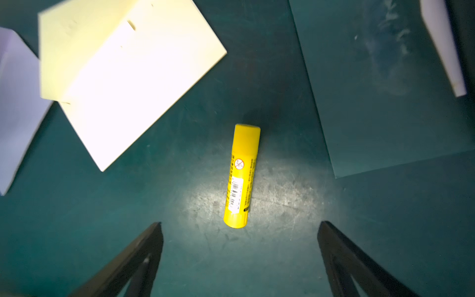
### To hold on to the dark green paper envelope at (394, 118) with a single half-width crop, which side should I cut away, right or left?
Left.

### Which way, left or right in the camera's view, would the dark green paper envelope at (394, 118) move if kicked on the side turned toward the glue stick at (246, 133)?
Right.

